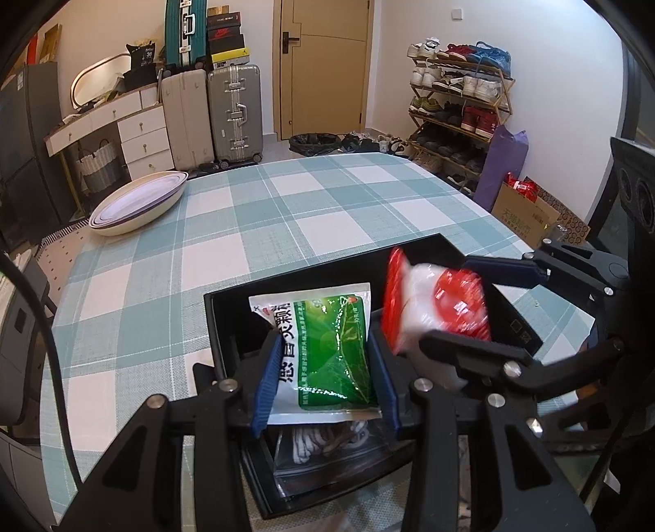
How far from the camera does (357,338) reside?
0.407 feet

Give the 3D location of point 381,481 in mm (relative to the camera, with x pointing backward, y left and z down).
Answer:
(-117, -36, 135)

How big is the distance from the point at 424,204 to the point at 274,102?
2.04 metres

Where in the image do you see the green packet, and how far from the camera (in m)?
(328, 348), 0.116 m

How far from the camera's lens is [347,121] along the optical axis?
2.17 meters

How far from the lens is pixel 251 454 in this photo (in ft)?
0.26

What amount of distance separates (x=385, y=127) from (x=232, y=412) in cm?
248.4

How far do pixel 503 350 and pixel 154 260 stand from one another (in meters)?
0.33

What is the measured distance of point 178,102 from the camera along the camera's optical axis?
1107 mm

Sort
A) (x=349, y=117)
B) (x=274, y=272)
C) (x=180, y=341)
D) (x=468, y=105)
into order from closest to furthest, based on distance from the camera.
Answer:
(x=180, y=341), (x=274, y=272), (x=468, y=105), (x=349, y=117)

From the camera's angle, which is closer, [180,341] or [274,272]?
[180,341]

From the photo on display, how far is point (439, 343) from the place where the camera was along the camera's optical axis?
0.10 metres

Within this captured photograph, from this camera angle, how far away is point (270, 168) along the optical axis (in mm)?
450

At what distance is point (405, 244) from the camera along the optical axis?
173mm

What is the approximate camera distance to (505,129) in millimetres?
854

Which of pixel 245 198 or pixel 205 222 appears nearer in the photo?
pixel 205 222

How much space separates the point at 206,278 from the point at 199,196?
8.11 inches

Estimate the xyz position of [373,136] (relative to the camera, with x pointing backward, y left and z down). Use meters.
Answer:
(-2.065, -0.436, -1.257)
